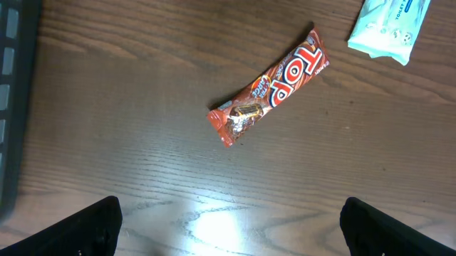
What's the approach distance from the fingertips to the red candy bar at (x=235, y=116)?
(A) 19 centimetres
(B) 9 centimetres
A
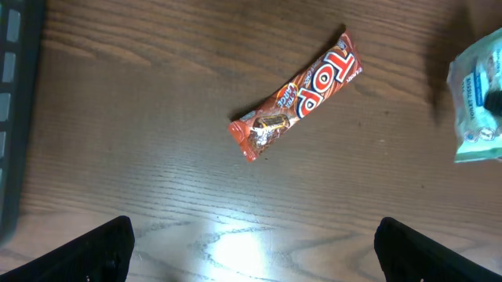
What's the approach distance from the fingertips to the red candy bar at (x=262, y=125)?
(A) 95 centimetres
(B) 19 centimetres
(C) 55 centimetres
(D) 32 centimetres
B
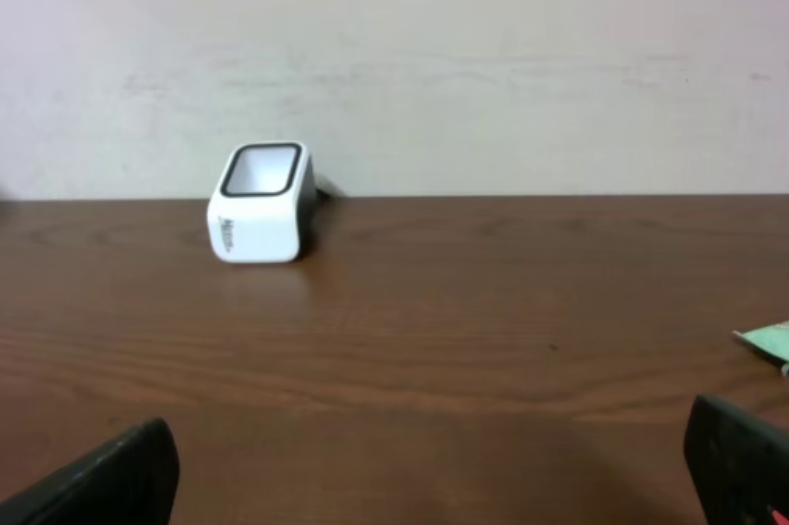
What's the approach distance from the fingertips to the small white box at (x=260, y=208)?
(A) 63 centimetres
(B) 38 centimetres
B
